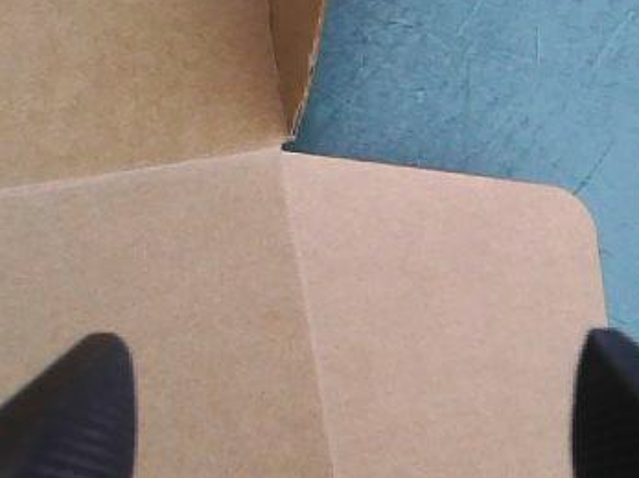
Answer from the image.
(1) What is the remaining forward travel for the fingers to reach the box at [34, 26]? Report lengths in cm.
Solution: Around 22.4cm to go.
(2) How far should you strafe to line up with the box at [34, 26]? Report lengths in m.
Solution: For the box at [34, 26]: 0.112m left.
